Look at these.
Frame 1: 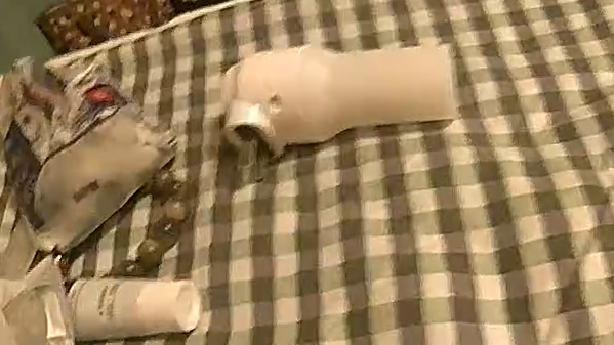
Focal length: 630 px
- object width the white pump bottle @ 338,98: 3.5 cm
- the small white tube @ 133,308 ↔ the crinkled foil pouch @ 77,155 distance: 7.9 cm
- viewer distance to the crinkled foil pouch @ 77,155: 26.1 cm
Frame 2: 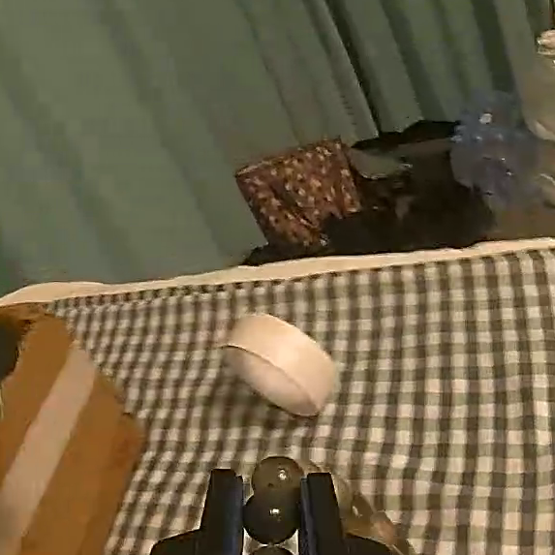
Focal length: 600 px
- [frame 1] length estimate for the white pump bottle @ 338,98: 9.6 cm
